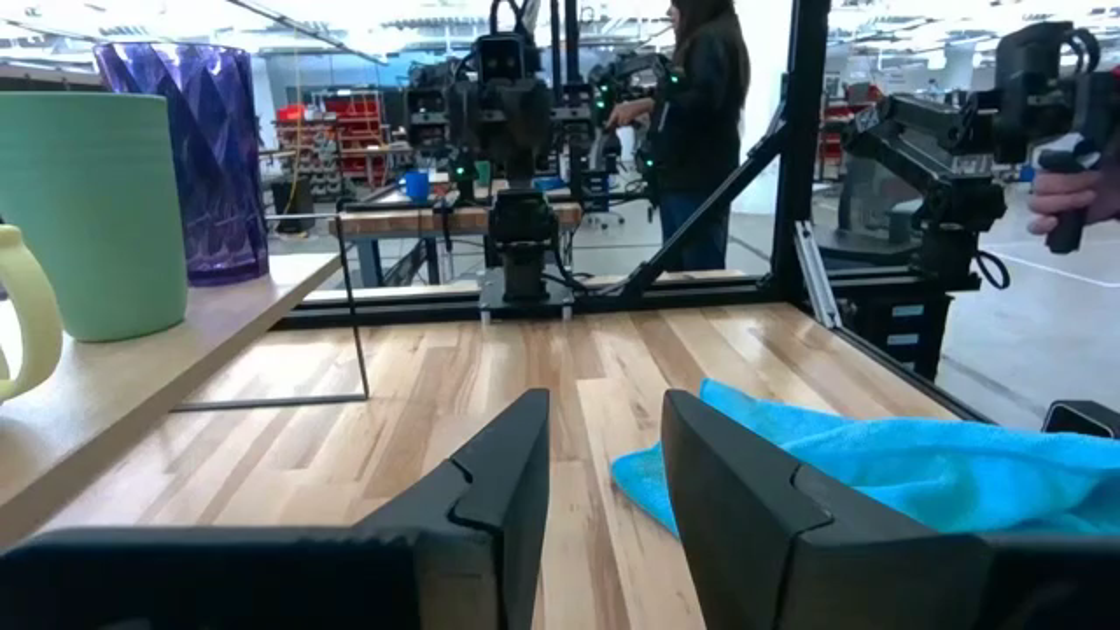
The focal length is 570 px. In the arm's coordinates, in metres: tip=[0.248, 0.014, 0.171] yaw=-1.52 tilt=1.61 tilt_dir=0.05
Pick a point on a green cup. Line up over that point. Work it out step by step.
Green cup: pixel (97, 210)
Where the gripper would land: below the picture
Error right in the picture ≈ -0.243 m
Error up in the picture ≈ 0.185 m
Picture right, in the arm's axes = (cos(yaw), sin(yaw)) = (cos(-1.52), sin(-1.52)) = (0.051, -0.999)
Picture up, in the arm's axes = (-sin(yaw), cos(yaw)) = (0.999, 0.051)
Move = error right * picture right + error up * picture up = -0.243 * (0.051, -0.999) + 0.185 * (0.999, 0.051) = (0.172, 0.252) m
New position = tip + move = (0.248, 0.014) + (0.172, 0.252) = (0.420, 0.266) m
Length of the move = sqrt(0.172^2 + 0.252^2) = 0.305 m
Lined up before moving (within 0.02 m)? 0.305 >= 0.02, so no
